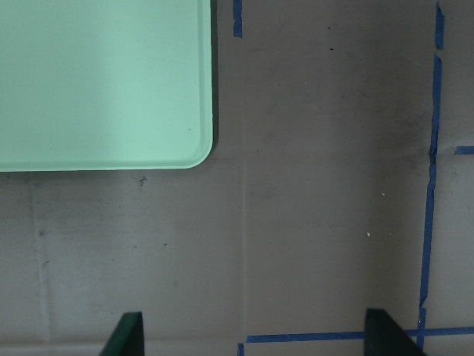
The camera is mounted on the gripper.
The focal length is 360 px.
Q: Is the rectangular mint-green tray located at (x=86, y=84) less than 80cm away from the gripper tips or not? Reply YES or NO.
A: YES
